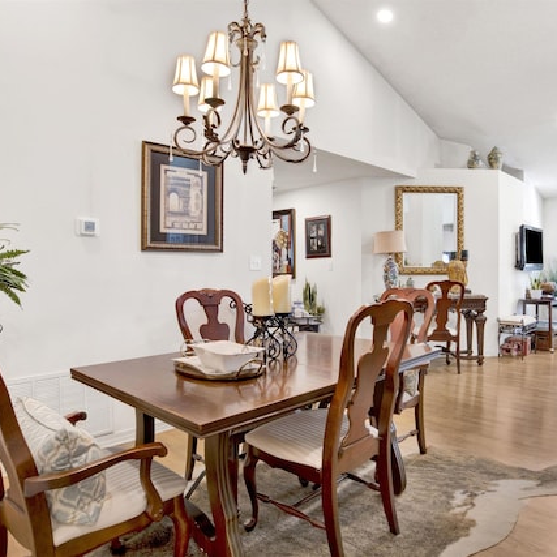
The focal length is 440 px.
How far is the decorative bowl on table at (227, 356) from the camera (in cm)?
163.1
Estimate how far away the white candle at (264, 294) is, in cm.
174.4
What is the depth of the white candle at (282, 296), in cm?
175.5
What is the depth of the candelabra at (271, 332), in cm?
190.4
